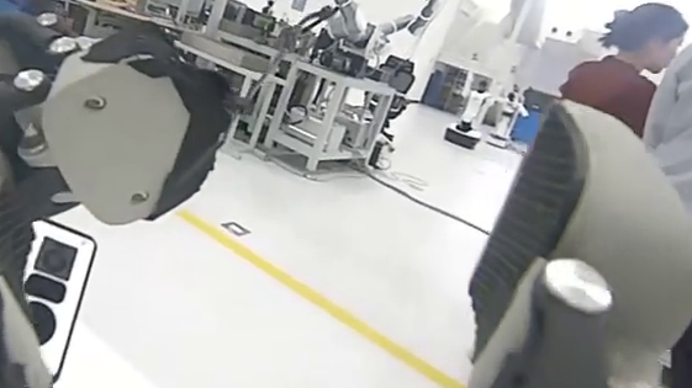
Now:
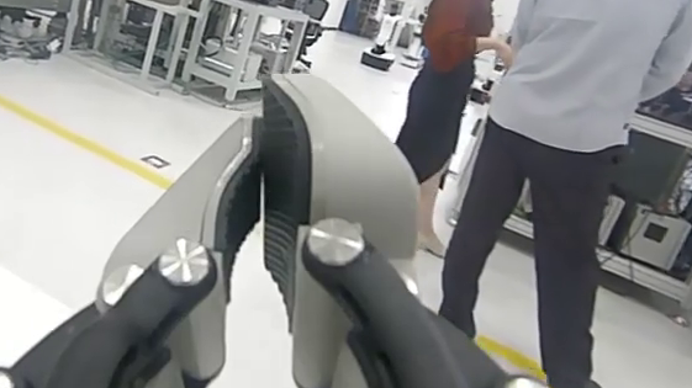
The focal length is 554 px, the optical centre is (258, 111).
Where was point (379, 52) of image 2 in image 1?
[465, 129]
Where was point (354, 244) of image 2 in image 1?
moved
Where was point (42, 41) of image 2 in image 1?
hidden
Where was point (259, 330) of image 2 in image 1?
out of view
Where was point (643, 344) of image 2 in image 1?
out of view
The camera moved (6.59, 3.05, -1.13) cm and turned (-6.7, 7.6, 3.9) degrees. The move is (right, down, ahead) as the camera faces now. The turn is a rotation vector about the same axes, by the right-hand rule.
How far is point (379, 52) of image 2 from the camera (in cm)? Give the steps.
Match in image 1: (465, 129)
Lens distortion: small
With the camera's turn undone = (465, 129) rotated by (6.7, -7.6, -3.9) degrees = (384, 53)
Parallax in x = 384 - 379 = 5 px, too small to triangulate
Depth ≈ 678.2 cm
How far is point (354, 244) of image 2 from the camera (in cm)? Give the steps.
Match in image 1: it moved, so can't triangulate
Depth ≈ 8.5 cm
